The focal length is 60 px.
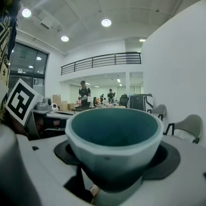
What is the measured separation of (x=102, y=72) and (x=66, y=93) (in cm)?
434.9

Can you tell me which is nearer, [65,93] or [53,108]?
[53,108]

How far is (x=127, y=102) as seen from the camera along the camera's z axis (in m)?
2.758

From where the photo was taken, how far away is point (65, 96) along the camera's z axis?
6002 millimetres

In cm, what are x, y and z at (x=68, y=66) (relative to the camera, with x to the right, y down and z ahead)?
(-295.2, -298.7, 476.9)

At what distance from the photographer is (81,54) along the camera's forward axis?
4293 mm

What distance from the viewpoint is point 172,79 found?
0.840m

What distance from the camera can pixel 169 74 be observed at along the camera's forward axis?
0.911m

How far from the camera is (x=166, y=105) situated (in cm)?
111.4

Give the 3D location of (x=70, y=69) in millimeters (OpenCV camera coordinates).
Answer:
(-2665, -2618, 4716)

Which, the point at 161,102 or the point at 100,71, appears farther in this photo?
the point at 100,71

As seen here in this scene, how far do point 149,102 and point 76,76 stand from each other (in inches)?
186.88

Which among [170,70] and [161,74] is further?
[161,74]

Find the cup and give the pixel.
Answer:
(114, 134)

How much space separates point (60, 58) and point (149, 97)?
7.127 metres

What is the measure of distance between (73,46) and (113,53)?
3444mm

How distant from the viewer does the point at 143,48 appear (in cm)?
219.8

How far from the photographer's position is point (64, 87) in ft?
18.836
